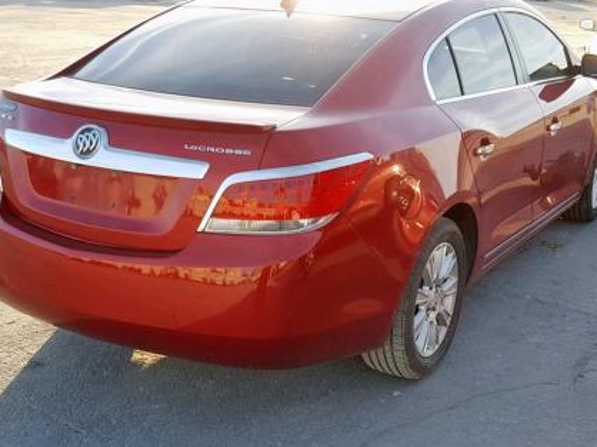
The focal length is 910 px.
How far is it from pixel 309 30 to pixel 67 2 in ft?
87.7

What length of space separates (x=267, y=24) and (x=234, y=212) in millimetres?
1406

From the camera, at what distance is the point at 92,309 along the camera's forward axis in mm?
3215

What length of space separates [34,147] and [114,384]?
110 centimetres

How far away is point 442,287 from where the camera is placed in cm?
394

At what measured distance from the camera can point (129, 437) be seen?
342 centimetres

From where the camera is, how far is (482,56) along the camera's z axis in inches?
175

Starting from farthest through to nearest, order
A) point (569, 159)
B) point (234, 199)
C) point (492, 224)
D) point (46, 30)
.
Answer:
1. point (46, 30)
2. point (569, 159)
3. point (492, 224)
4. point (234, 199)

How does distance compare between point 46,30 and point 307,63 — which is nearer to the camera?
point 307,63

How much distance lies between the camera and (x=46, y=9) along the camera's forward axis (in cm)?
2540

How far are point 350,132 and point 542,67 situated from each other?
2327 millimetres

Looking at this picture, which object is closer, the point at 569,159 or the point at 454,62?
the point at 454,62

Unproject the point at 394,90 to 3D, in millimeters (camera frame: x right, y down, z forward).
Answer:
(383, -527, 3632)

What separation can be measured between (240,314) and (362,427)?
2.73ft

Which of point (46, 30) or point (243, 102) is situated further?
point (46, 30)

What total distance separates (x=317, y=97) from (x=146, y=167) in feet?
2.48

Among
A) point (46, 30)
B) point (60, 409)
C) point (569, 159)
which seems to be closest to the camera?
point (60, 409)

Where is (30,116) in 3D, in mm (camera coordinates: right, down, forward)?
(-994, -398, 3375)

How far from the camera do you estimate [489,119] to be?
4202 millimetres

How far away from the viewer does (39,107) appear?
3.38 meters

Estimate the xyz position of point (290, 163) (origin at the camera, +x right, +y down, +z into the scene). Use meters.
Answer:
(-0.03, -0.20, 3.01)

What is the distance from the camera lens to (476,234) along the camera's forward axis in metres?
4.15

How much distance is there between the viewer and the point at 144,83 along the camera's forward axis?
377 centimetres
